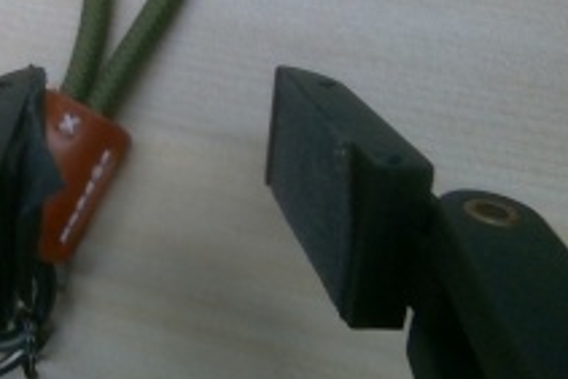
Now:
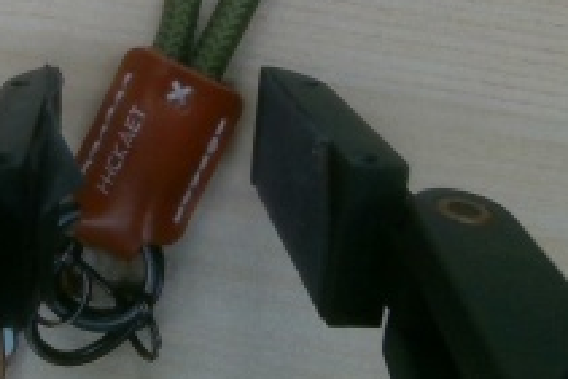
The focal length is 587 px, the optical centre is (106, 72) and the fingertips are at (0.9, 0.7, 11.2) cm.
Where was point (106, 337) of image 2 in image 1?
[2, 358]
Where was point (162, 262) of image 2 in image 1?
[52, 284]
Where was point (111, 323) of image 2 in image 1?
[2, 345]
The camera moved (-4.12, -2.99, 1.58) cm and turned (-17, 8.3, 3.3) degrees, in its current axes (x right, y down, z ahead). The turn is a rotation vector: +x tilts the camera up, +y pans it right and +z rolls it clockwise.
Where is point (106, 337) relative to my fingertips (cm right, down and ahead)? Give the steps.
Match in image 1: (2, 358)
Lens distortion: small
With the camera's turn undone = (2, 358) rotated by (17, -8.3, -3.3) degrees = (-64, 178)
Disparity in x = -64 − 106 = -170 px
Pixels from centre = -64 − 106 = -170 px
Depth = (focal length × move right − pixels from centre × move ahead) / disparity = (587 × (-4.12) − (-170) × 1.58) / (-170) = (-2418.44 − (-268.6)) / (-170) = -2149.84 / (-170) = 12.6 cm
Right of the camera = (x − centre x) × depth / focal length = (106 − 106) × 12.6 / 587 = 0.0 cm
Down from the camera = (y − centre y) × depth / focal length = (337 − 72) × 12.6 / 587 = 5.7 cm
From the fingertips = (right, down, depth) − fingertips = (0.0, 5.7, 12.6) − (0.9, 0.7, 11.2) = (-0.9, 5.0, 1.4) cm
If I closed now, would that point be between the fingertips? no
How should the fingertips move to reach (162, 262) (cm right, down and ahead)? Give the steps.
Match in image 1: (52, 284)
Lens distortion: small
With the camera's turn undone = (52, 284) rotated by (17, -8.3, -3.3) degrees = (-23, 109)
Disparity in x = -23 − 162 = -185 px
Pixels from centre = -23 − 106 = -129 px
Depth = (focal length × move right − pixels from centre × move ahead) / disparity = (587 × (-4.12) − (-129) × 1.58) / (-185) = (-2418.44 − (-203.82)) / (-185) = -2214.62 / (-185) = 12.0 cm
Right of the camera = (x − centre x) × depth / focal length = (162 − 106) × 12.0 / 587 = 1.1 cm
Down from the camera = (y − centre y) × depth / focal length = (262 − 72) × 12.0 / 587 = 3.9 cm
From the fingertips = (right, down, depth) − fingertips = (1.1, 3.9, 12.0) − (0.9, 0.7, 11.2) = (0.2, 3.2, 0.8) cm
If I closed now, would that point be between the fingertips? no
